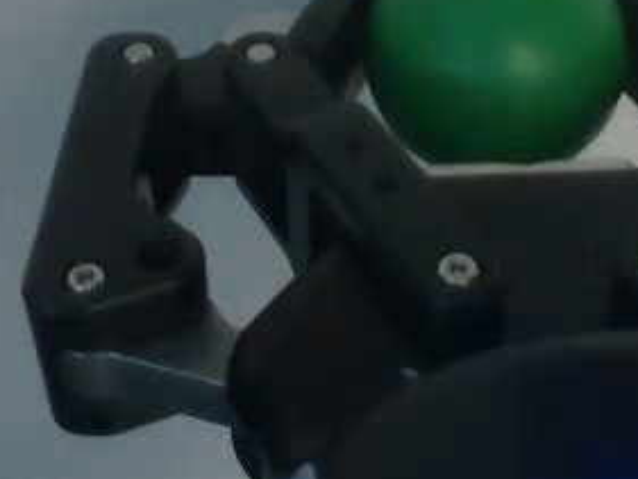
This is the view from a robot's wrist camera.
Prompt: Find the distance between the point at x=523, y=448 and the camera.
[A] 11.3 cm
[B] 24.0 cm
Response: [A] 11.3 cm

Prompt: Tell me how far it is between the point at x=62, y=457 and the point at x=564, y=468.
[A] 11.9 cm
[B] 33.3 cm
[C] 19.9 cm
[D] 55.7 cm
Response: [B] 33.3 cm

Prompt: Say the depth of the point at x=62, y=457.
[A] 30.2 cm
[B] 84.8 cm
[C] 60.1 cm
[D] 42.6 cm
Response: [D] 42.6 cm

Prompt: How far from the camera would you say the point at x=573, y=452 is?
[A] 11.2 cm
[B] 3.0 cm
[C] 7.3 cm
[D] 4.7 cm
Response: [A] 11.2 cm

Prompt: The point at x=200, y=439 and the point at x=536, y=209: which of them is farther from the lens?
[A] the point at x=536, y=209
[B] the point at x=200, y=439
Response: [B] the point at x=200, y=439

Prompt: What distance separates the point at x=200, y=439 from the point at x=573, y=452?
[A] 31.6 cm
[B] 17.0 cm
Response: [A] 31.6 cm

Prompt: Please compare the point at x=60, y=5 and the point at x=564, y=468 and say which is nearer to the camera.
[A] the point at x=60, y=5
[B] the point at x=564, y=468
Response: [B] the point at x=564, y=468

